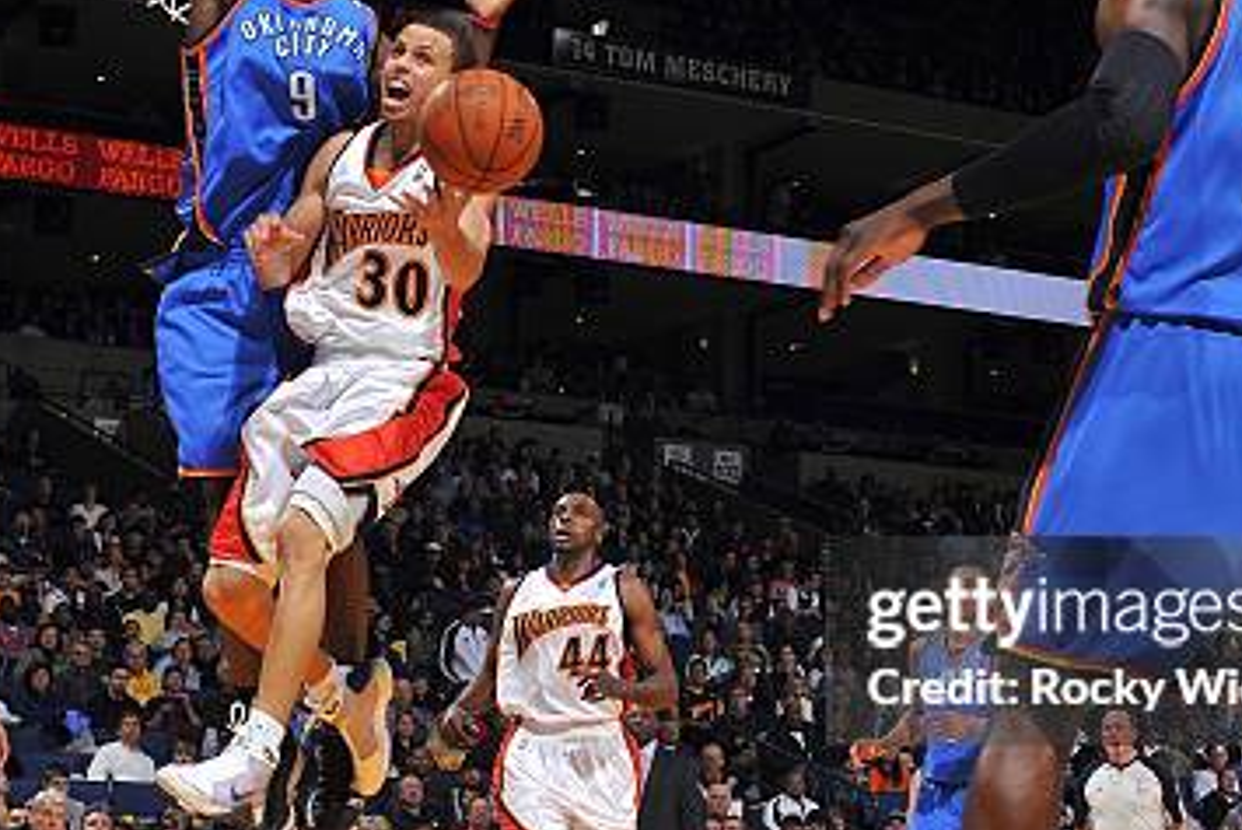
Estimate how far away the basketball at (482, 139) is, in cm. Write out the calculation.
Edges: (482, 67), (482, 195)
Real span ~ 27.4 cm
Span in the image = 195 - 67 = 128 px
Focal length ~ 2510 px
Depth = focal length * real span / span in the image = 2510 * 27.4 / 128 = 537.3 cm
